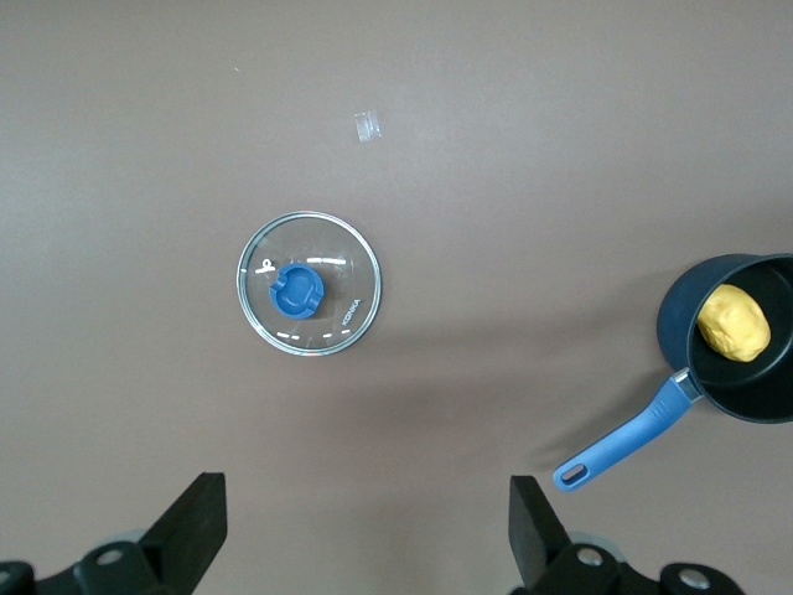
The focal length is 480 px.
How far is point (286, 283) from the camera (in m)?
0.52
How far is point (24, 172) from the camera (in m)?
0.57
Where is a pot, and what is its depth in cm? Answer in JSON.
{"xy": [675, 316], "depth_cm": 50.0}
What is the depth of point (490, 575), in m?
0.62
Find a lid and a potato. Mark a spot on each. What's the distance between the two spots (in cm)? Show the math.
Lid: pixel (310, 300), depth ≈ 52.0 cm
Potato: pixel (734, 325), depth ≈ 49.5 cm
Gap across the image ≈ 44.5 cm
Depth gap = 52.0 − 49.5 = 2.5 cm
Total distance = √(gap across the image² + depth gap²) = √(44.5² + 2.5²) = 44.6 cm
